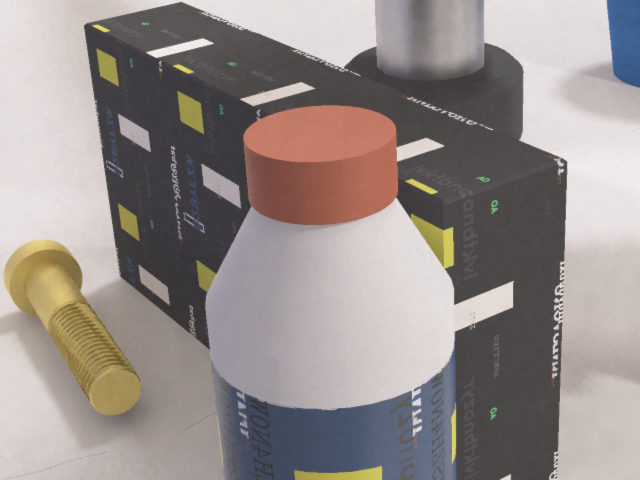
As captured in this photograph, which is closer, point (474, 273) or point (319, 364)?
point (319, 364)

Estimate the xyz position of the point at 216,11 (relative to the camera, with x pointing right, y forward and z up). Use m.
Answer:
(-0.062, 0.754, 0.136)

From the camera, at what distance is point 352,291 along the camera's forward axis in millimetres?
242

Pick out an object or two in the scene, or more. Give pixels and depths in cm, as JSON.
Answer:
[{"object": "bottle", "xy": [331, 313], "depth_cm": 24.1}]

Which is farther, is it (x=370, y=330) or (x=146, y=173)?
(x=146, y=173)

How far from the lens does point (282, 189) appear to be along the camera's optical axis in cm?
23.9

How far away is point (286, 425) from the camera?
25.0 cm

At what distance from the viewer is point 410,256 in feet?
0.820

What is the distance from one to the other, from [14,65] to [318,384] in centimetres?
48.3

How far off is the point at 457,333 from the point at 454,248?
0.86 inches

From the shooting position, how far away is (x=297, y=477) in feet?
0.836

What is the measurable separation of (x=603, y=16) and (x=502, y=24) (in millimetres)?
57

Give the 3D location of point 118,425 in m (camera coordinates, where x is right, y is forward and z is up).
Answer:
(-0.059, 0.368, -0.054)

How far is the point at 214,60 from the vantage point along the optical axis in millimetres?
368

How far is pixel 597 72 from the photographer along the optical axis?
61.9 cm

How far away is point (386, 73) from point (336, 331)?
300 mm

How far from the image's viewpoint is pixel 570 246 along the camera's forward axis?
454mm

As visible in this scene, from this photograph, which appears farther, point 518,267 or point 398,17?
point 398,17
